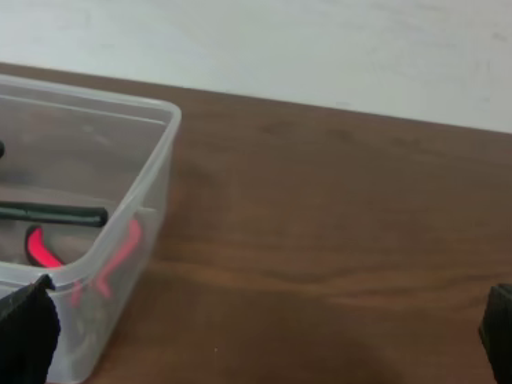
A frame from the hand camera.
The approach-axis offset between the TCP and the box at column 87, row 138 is 25.9 cm.
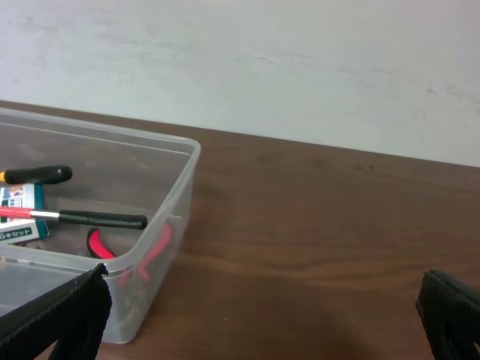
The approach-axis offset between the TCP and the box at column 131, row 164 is 26.0 cm.
